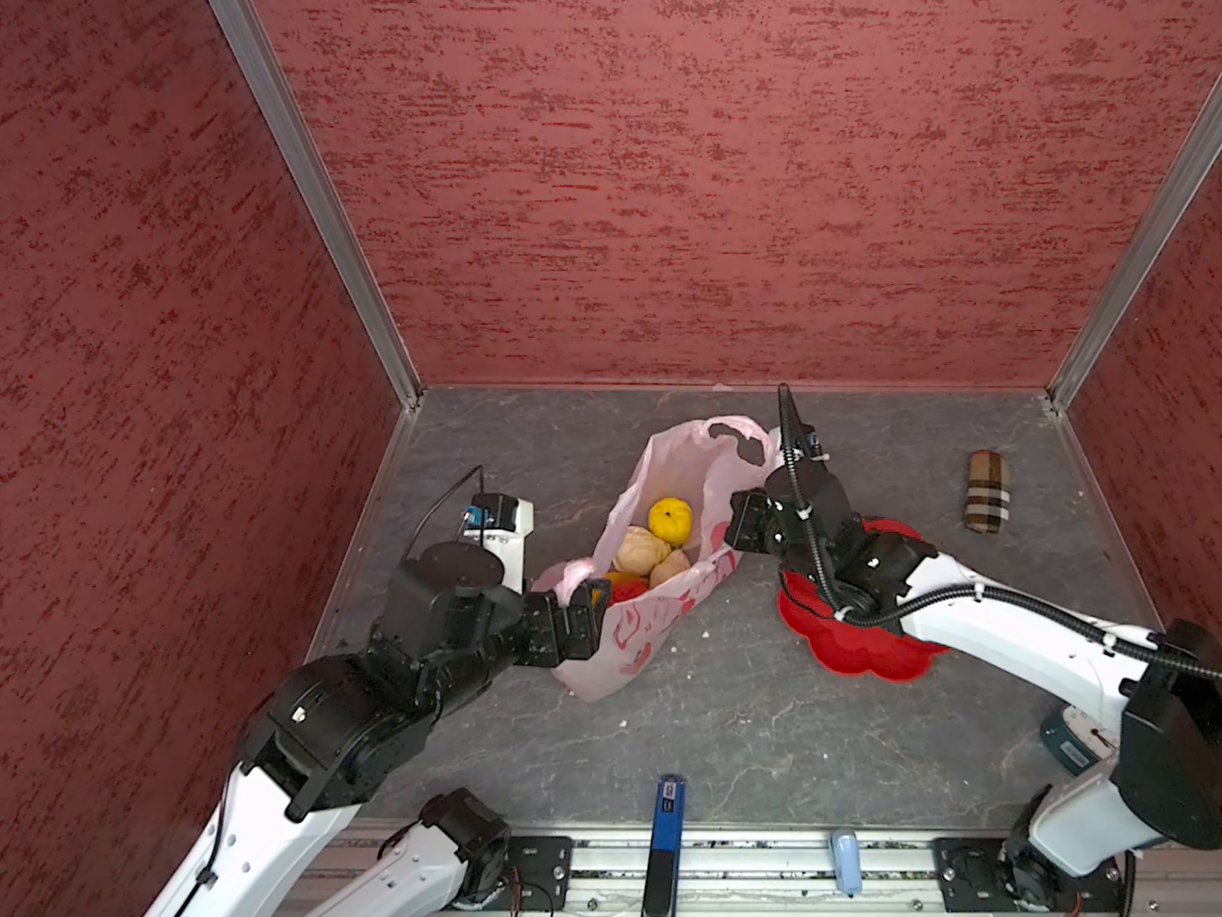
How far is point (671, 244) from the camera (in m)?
1.04
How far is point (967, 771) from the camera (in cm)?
83.5
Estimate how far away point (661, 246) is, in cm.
104.1
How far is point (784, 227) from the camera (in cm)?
101.5
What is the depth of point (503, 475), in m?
1.12
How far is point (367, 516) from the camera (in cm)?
112.3
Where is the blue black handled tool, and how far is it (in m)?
(672, 789), 0.781 m
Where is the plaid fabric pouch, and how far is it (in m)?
(989, 495), 1.046 m
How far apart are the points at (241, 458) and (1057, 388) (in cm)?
128.2
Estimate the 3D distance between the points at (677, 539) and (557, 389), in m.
0.42
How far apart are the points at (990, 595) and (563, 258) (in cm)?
80.4
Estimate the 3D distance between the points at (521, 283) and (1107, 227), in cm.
90.5
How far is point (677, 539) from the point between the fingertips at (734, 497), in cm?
19.1
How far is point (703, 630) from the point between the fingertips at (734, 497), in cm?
22.4
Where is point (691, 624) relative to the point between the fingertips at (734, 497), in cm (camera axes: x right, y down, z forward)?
-5.5, 18.3, 11.7
